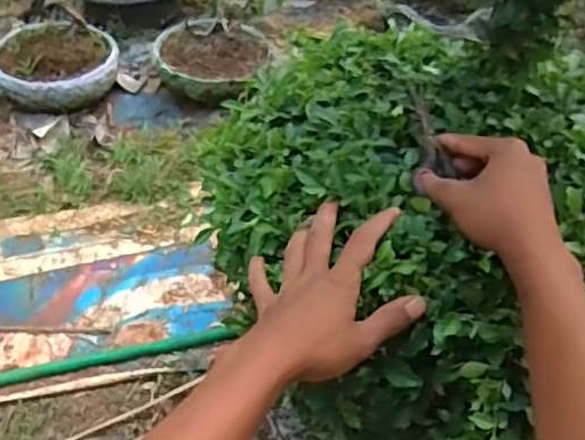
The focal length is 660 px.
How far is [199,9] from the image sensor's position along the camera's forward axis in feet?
5.678

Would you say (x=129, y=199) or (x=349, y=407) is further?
(x=129, y=199)

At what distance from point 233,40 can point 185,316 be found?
0.627 m

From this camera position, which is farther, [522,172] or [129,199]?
[129,199]

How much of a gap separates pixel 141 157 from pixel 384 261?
33.90 inches

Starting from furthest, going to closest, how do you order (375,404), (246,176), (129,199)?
(129,199) → (246,176) → (375,404)

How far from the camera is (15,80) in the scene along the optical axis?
1254 mm

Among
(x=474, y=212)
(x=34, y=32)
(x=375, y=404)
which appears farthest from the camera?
(x=34, y=32)

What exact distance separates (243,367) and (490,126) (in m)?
0.326

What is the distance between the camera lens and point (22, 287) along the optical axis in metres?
1.024

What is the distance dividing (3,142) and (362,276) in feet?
3.323

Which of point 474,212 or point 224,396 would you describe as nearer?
point 224,396

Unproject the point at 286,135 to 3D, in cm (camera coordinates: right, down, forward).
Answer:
(-0.7, -7.7, 61.0)

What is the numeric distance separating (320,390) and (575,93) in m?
0.375

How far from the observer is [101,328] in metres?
0.955

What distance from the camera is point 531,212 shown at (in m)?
0.454

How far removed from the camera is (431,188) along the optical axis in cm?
51.5

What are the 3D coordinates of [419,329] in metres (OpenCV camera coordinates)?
(0.091, 0.080, 0.481)

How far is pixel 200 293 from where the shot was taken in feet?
3.318

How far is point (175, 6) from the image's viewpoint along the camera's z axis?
163.6cm

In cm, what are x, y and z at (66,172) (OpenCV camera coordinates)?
(-42.2, -8.9, 120.5)

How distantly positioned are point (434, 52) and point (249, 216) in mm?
291

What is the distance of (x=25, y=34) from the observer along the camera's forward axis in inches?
53.11
